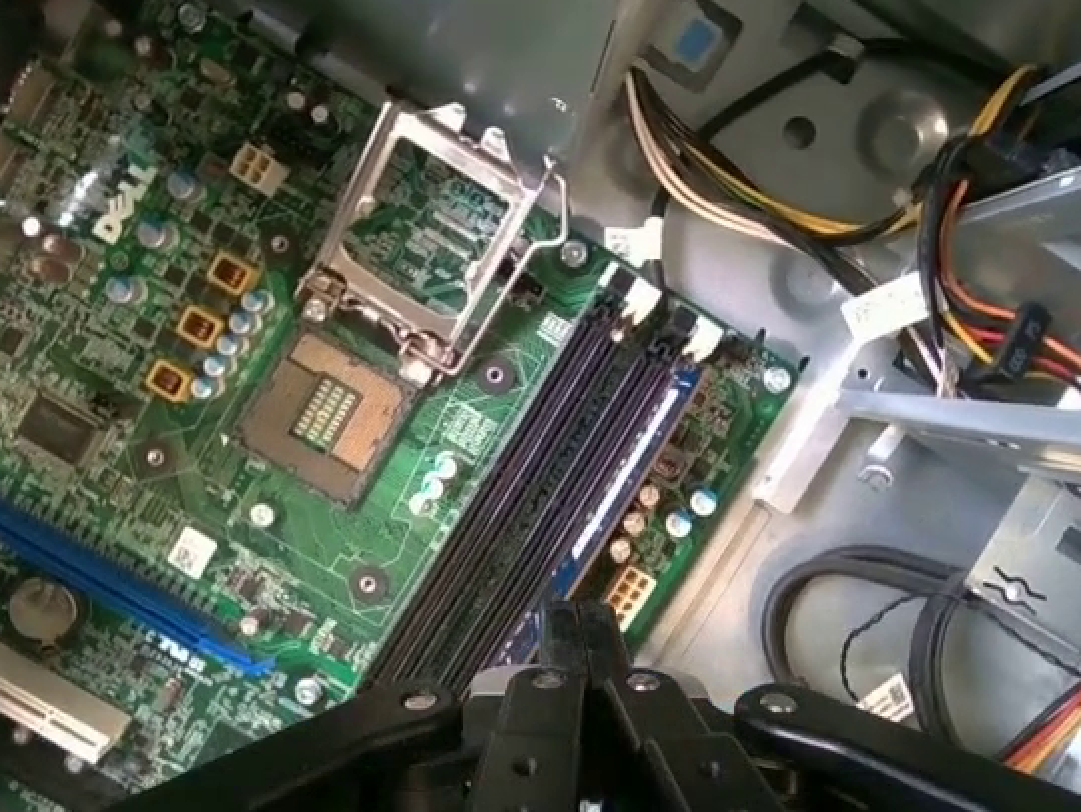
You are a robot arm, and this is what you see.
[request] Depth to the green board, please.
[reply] 23.5 cm
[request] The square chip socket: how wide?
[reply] 4.0 cm
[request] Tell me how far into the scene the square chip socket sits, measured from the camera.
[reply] 23.8 cm
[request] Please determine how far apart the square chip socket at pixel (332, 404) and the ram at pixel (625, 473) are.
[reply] 9.0 cm
